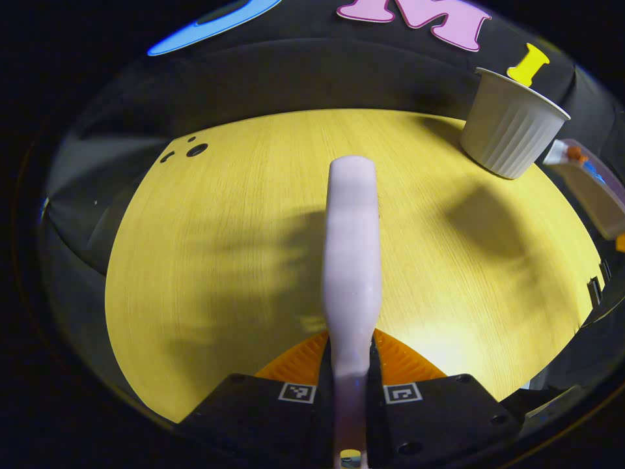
### What distance is the yellow wooden desk at <228, 260> from the camera at, in m? Digits only.
0.227

### the depth at the spot at <324, 122>, in m? Digits only.
0.402

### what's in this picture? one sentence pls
A fisheye wrist-camera view of a gripper holding a pale elongated object over a yellow wood-grain table, with a white ribbed container near the far right edge.

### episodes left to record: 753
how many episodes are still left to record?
There are 753 episodes left to record.

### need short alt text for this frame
Gripper holding a pale, elongated object above a yellow wooden tabletop.

